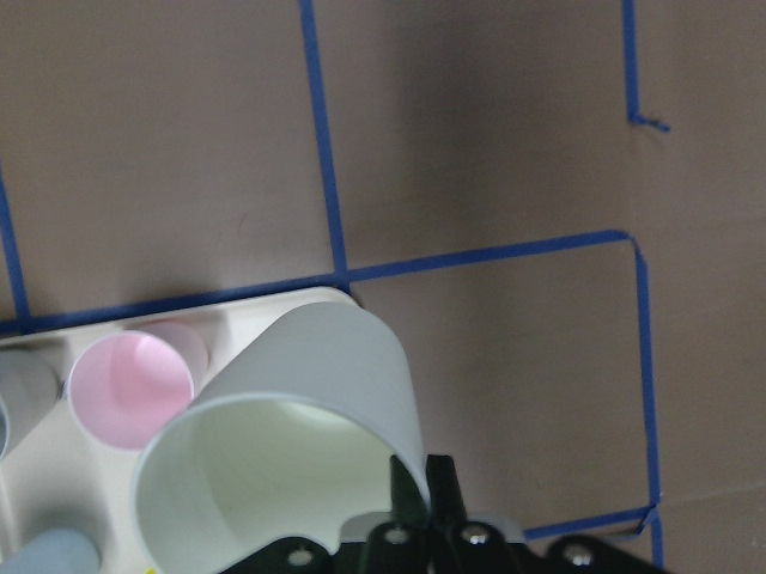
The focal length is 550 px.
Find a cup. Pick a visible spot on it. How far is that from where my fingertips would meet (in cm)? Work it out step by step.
Where the fingertips would meet: pixel (429, 488), depth: about 16.0 cm
Cup: pixel (137, 377), depth: about 40.7 cm
Ahead = object depth - fingertip depth = 40.7 - 16.0 = 24.7 cm
Right of the fingertips: about -19.5 cm
Down from the fingertips: about 0.7 cm
Total distance = sqrt(ahead^2 + right^2 + down^2) = sqrt(24.7^2 + (-19.5)^2 + 0.7^2) = 31.5 cm
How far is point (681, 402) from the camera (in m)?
0.467
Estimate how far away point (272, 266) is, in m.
0.424
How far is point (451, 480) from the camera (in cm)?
14.1
